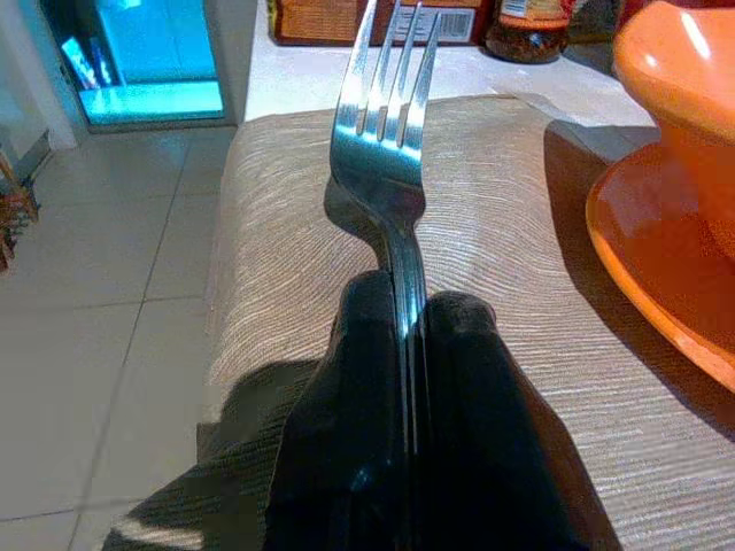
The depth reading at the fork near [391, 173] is 0.143 meters.
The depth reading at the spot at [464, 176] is 0.193 meters.
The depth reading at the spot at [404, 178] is 0.143 meters.
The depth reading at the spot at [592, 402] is 0.112 meters.
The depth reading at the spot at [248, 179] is 0.203 meters.
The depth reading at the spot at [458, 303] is 0.090 meters.
